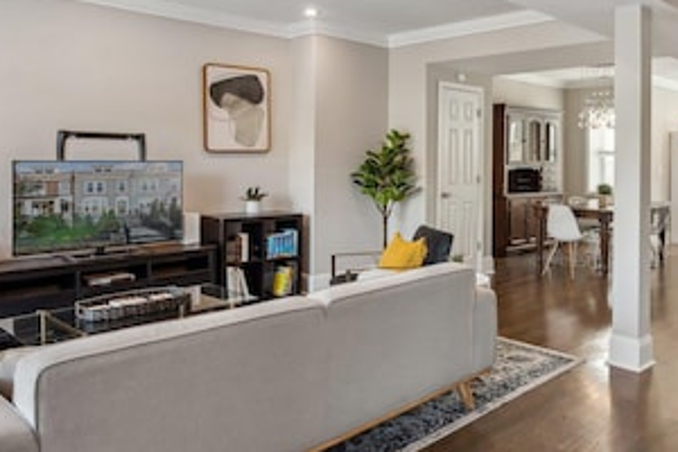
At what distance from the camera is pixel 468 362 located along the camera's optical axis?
10.2ft

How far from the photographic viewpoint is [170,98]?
5497mm

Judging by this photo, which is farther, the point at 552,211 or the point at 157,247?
the point at 552,211

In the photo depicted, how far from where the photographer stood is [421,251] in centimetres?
393

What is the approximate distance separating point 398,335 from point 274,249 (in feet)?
10.6

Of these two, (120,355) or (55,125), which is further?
(55,125)

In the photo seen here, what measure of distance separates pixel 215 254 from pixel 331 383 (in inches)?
116

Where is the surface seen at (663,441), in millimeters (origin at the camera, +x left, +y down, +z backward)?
(-1512, 1002, -2661)

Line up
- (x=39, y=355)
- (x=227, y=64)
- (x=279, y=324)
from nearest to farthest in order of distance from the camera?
1. (x=39, y=355)
2. (x=279, y=324)
3. (x=227, y=64)

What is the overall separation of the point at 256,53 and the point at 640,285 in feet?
13.5

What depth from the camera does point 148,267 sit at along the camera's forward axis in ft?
16.4

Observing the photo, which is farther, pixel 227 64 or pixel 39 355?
pixel 227 64

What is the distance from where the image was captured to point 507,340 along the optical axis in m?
4.22

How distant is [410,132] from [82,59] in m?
2.98

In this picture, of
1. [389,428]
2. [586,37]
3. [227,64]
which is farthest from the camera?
[227,64]

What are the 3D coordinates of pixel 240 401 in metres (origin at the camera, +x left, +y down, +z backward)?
(0.31, 0.59, -2.24)

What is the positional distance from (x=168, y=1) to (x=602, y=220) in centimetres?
480

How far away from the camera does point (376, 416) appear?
2.70 m

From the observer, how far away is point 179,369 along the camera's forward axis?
209 cm

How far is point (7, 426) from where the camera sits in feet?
6.04

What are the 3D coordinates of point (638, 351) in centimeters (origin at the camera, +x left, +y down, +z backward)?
(-186, 78, -353)

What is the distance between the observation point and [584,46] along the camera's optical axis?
4.78m

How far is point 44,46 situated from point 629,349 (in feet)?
15.3
